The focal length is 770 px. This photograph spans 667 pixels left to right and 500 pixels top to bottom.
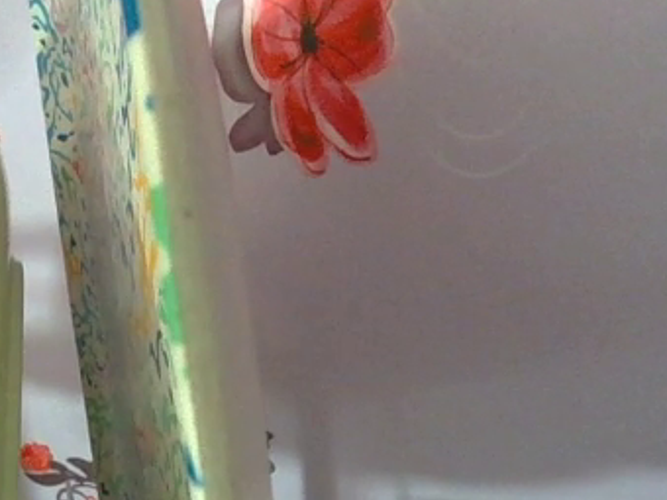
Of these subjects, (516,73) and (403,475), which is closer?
(516,73)

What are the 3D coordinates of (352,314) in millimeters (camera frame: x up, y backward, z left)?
(-33, -384, -9)

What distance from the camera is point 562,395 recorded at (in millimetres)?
363

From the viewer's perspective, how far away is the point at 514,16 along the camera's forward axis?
0.32 m

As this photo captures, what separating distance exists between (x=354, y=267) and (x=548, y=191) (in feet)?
0.31

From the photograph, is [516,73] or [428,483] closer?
[516,73]

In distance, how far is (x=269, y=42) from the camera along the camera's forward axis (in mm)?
353

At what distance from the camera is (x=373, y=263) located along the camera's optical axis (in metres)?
0.37

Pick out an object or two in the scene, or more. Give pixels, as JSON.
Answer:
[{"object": "squiggle-patterned plate", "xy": [136, 226]}]

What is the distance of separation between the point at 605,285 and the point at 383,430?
0.13 meters

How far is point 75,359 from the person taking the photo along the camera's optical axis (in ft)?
1.48

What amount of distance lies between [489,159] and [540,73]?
40 mm

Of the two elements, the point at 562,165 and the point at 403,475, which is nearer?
the point at 562,165

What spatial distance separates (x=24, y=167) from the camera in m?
0.42

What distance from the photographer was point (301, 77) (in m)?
0.35

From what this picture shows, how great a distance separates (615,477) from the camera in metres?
0.37

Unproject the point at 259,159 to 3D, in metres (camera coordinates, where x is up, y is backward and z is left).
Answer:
(0.043, -0.373, 0.036)

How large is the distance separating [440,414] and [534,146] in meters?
0.14
